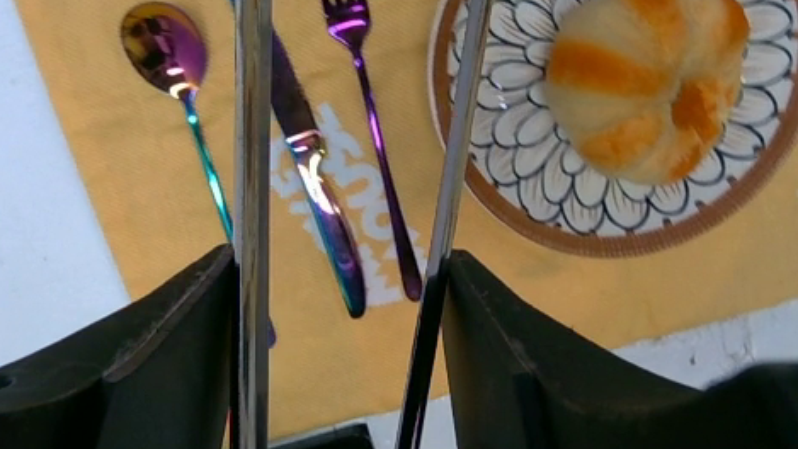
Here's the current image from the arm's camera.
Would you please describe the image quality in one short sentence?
The photo is brightly lit but somewhat soft, with shiny reflections on the metal surfaces.
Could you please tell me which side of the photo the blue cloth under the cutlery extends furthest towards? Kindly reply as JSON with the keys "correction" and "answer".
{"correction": "The cloth under the cutlery is yellow-orange, not blue.", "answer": "It reaches the right edge of the photo, while the left edge shows a white surface."}
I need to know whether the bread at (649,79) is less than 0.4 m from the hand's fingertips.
Yep
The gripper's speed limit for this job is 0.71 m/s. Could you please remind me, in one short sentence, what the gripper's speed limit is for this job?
The gripper's speed limit for this job is 0.71 m/s.
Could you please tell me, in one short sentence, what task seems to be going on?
A gripper appears to be working above a table setting, perhaps to arrange or pick up items.
